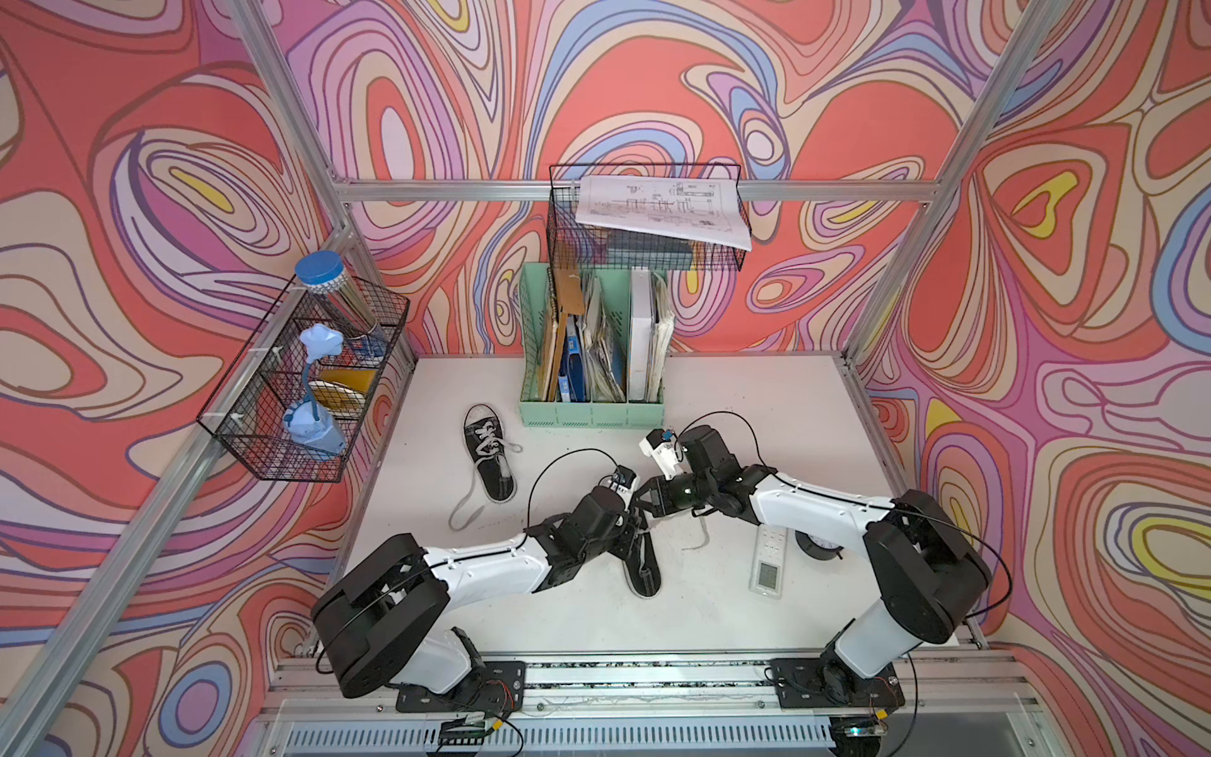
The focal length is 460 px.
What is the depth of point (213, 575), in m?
0.656
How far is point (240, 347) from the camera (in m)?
0.662
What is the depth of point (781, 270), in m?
1.088
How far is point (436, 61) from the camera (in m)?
0.773
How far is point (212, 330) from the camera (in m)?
0.652
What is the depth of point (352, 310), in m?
0.765
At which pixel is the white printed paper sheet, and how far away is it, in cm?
(711, 209), 85.1 cm
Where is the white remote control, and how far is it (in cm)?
(767, 567), 86.1 cm
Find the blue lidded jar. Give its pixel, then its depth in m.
(323, 274), 0.702 m
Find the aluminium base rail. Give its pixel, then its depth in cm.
(998, 713), 73.1 cm
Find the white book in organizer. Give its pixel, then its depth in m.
(639, 305), 0.946 m
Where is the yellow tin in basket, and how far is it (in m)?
(335, 389), 0.714 m
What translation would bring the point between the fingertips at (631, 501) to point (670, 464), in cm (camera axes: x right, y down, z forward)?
6.5, -7.7, -5.4
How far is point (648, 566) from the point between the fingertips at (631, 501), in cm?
11.9
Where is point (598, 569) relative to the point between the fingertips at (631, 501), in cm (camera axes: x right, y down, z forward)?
-6.3, 13.1, 1.5
